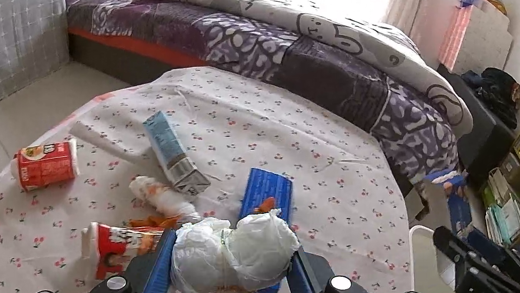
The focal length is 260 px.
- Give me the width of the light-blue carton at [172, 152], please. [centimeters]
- 3.6 centimeters
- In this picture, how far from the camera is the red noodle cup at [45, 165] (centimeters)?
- 26.8 centimeters
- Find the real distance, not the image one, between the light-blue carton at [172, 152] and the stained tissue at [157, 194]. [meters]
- 0.053 meters
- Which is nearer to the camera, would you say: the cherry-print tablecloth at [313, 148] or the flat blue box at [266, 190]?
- The flat blue box
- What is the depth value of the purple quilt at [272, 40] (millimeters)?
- 599 millimeters
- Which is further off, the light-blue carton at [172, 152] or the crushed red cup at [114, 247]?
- The light-blue carton
